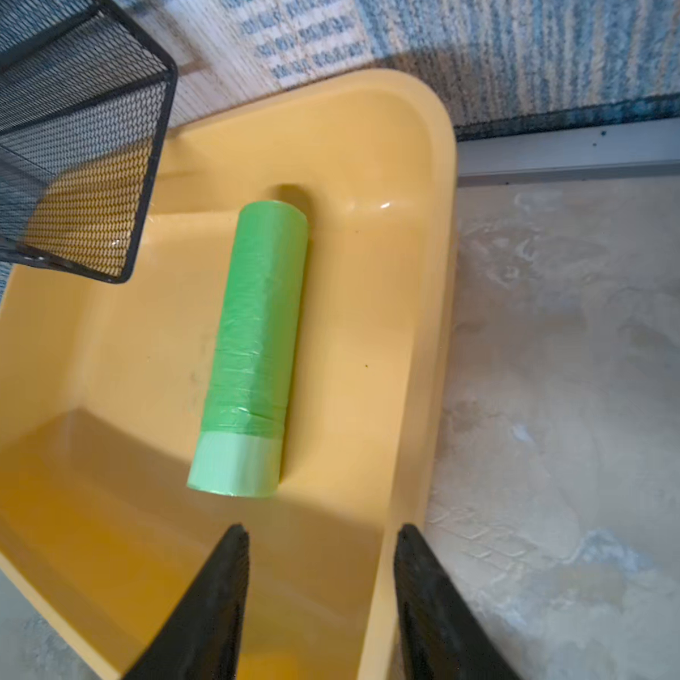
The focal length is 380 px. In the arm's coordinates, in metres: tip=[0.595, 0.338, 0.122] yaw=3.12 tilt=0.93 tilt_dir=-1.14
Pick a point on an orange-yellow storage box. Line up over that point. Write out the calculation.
Orange-yellow storage box: at (113, 470)
Where the gripper would land: (429, 523)
Gap right in the image ≈ -0.251 m
Gap up in the image ≈ 0.023 m
Image right, in the arm's axes = (cos(yaw), sin(yaw)) = (cos(3.12), sin(3.12)) = (-1.000, 0.022)
Image up, in the arm's axes = (-sin(yaw), cos(yaw)) = (-0.022, -1.000)
Move = gap right * image right + gap up * image up = -0.251 * (-1.000, 0.022) + 0.023 * (-0.022, -1.000) = (0.250, -0.029) m
Target = tip + move = (0.595, 0.338) + (0.250, -0.029) = (0.845, 0.309) m
Distance to move = sqrt(0.250^2 + (-0.029)^2) = 0.252 m
Lined up before moving (within 0.02 m)? 0.252 >= 0.02, so no
